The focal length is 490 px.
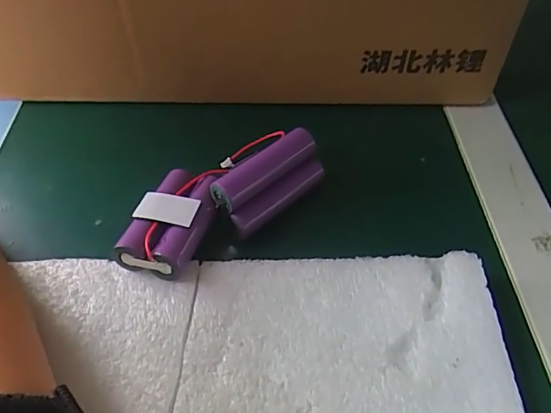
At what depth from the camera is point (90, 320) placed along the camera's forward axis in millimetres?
224

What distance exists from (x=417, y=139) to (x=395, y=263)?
0.12m

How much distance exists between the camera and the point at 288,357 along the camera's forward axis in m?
0.22

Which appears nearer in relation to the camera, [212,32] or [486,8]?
[486,8]

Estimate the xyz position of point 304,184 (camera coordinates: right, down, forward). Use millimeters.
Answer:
(17, -13, 285)

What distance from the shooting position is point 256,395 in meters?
0.21

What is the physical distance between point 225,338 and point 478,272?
0.12 meters

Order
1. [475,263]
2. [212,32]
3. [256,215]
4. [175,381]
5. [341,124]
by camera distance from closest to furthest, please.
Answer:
[175,381], [475,263], [256,215], [341,124], [212,32]

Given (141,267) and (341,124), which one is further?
(341,124)

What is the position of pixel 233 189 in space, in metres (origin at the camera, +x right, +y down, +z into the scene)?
(-0.022, -0.009, 0.254)

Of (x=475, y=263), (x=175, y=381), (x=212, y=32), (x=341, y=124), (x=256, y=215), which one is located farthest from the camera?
(x=212, y=32)

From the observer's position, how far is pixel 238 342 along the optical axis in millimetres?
219

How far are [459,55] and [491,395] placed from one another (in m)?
0.21

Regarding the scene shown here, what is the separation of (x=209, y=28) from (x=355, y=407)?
0.32m

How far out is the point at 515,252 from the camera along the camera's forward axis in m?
0.27

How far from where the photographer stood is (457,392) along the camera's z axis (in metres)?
0.21

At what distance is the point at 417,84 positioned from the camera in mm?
332

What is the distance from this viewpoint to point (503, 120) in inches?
13.40

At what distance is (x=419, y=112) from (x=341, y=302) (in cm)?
17.6

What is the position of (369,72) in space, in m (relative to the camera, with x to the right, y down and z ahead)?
(0.062, -0.088, 0.322)

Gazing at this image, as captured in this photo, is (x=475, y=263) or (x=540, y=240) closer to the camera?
(x=475, y=263)

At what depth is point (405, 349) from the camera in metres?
0.22

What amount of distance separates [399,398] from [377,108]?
20.9cm
